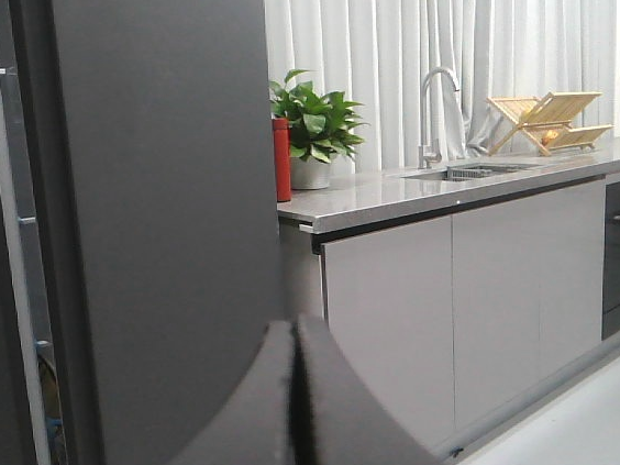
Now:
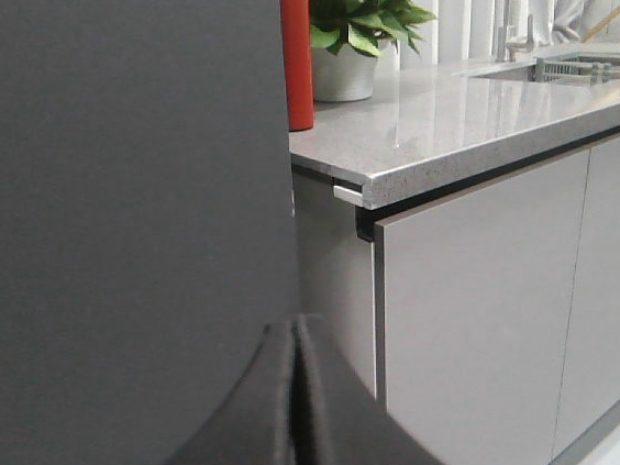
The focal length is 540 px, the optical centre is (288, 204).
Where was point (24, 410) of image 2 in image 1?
out of view
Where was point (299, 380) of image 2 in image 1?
on the gripper
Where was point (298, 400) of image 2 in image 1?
on the gripper
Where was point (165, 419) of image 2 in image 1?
out of view
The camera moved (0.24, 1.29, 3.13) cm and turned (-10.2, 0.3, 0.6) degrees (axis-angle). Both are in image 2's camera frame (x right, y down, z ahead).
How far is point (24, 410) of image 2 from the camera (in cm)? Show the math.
In image 1: out of view, so can't triangulate
Depth by eye ≈ 42.2 cm
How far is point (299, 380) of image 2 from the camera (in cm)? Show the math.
In image 1: it moves with the camera, so can't triangulate
Depth by eye ≈ 8.9 cm
